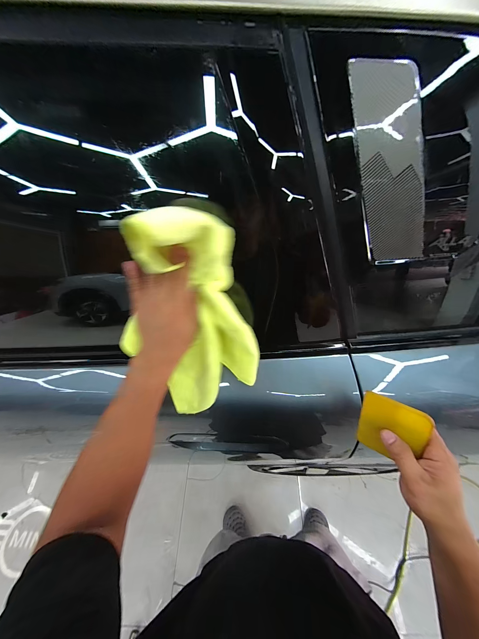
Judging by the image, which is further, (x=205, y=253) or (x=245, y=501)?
(x=245, y=501)

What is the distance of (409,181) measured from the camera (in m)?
0.270

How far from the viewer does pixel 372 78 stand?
0.727 ft

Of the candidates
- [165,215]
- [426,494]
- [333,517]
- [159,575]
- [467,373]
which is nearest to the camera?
[165,215]

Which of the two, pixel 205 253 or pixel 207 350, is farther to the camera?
pixel 207 350

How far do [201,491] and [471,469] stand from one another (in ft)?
4.756

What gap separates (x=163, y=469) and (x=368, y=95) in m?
1.515

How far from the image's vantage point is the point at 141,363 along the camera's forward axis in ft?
1.043

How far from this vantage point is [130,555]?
1.021m

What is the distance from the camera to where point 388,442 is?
0.290 m

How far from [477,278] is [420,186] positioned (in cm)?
127.7

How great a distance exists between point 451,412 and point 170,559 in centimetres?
174.8

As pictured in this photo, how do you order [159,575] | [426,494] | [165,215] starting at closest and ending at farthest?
[165,215] → [426,494] → [159,575]

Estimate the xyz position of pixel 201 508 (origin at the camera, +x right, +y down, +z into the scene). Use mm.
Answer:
(-192, 959, 1153)

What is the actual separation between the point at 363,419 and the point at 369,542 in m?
1.207

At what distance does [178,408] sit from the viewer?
400 mm

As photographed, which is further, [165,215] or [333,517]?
[333,517]

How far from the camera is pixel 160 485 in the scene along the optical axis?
1177mm

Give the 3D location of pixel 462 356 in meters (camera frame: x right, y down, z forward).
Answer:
(1.482, 0.245, 1.507)

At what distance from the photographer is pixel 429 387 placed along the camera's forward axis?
1.706m

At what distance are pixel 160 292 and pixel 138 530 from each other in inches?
53.00

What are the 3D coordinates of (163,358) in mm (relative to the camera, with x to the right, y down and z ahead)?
(-107, 55, 319)

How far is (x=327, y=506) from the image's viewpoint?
115.4 cm
